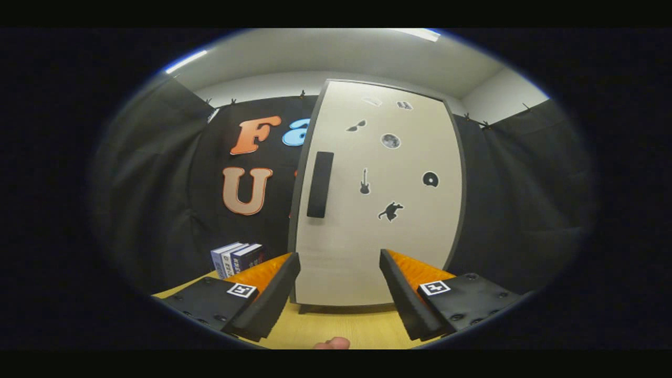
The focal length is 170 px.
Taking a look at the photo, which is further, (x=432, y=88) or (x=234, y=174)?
(x=432, y=88)

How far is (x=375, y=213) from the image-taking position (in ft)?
1.178

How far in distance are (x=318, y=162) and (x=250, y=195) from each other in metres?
0.664

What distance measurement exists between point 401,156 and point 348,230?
0.227 metres

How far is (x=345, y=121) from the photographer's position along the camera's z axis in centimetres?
37.4

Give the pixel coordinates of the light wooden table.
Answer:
(336, 328)

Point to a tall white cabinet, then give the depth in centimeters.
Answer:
(383, 210), 36.0 centimeters

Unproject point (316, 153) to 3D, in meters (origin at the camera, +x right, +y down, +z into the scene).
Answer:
(-0.044, -0.094, 0.322)

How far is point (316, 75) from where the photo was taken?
1744 millimetres

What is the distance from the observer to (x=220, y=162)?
85.1 cm

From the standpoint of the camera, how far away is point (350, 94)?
0.390m

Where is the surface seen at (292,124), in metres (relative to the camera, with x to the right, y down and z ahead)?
(-0.270, -0.471, 0.889)

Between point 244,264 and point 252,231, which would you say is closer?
point 244,264

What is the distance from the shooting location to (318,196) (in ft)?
1.049

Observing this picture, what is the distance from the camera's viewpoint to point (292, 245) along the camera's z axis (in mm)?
348

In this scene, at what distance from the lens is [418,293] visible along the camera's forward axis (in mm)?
78

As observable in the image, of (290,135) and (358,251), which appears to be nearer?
(358,251)

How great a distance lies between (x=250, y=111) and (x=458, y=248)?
1.646 metres

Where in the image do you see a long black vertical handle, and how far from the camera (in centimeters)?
(319, 185), 32.1 centimeters

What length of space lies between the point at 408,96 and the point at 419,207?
0.375 metres
